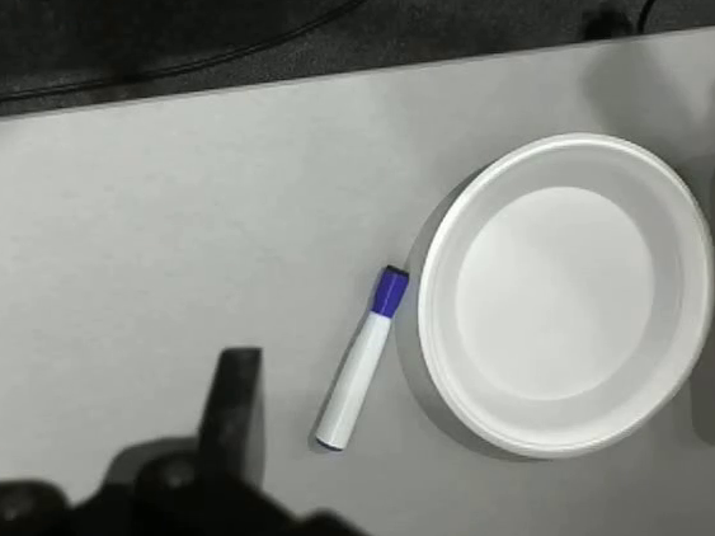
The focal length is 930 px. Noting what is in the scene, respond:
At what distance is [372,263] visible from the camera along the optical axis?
625 millimetres

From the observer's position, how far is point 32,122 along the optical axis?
0.55 metres

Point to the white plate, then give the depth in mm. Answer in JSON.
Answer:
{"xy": [563, 294], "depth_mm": 669}

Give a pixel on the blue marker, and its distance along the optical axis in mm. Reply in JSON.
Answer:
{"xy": [363, 360], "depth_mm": 629}

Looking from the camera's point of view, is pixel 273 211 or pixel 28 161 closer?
pixel 28 161

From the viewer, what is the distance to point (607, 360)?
0.69m

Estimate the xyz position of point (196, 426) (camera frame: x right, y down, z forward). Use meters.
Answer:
(-0.107, 0.104, 0.611)

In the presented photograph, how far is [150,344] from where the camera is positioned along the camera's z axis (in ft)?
1.95

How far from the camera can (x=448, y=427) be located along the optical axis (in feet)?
2.18

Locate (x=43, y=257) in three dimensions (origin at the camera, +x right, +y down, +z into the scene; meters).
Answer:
(-0.193, -0.007, 0.567)

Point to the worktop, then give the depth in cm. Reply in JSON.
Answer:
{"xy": [85, 282], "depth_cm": 57.6}

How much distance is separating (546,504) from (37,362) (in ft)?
1.25

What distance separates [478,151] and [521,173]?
0.03 metres

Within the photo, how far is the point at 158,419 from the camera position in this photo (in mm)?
603

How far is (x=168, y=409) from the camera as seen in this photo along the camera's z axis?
604mm

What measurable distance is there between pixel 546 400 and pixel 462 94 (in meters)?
0.23

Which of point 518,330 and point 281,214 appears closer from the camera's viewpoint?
point 281,214

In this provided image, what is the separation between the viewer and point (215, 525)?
0.344ft

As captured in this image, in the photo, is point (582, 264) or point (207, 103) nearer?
point (207, 103)

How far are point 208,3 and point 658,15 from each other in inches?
27.27
